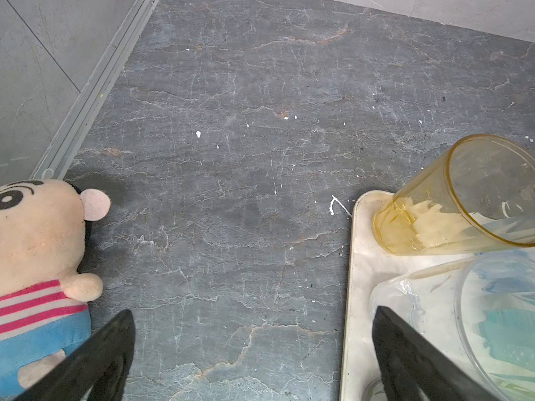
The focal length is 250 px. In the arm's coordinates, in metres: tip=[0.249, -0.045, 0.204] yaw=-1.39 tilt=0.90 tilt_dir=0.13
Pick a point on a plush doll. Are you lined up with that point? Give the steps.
Plush doll: pixel (4, 252)
Spot straight below the gripper: (243, 314)
Error right in the picture ≈ -0.196 m
Error up in the picture ≈ 0.044 m
Picture right, in the arm's axes = (cos(yaw), sin(yaw)) = (cos(-1.39), sin(-1.39)) = (0.180, -0.984)
Picture up, in the arm's axes = (-sin(yaw), cos(yaw)) = (0.984, 0.180)
Move = error right · picture right + error up · picture up = -0.196 · (0.180, -0.984) + 0.044 · (0.984, 0.180) = (0.008, 0.201) m
Target = tip + move = (0.249, -0.045) + (0.008, 0.201) = (0.257, 0.156) m
Length of the move = √(0.008² + 0.201²) = 0.201 m
Lined up (within 0.02 m)? 0.201 ≥ 0.02, so no
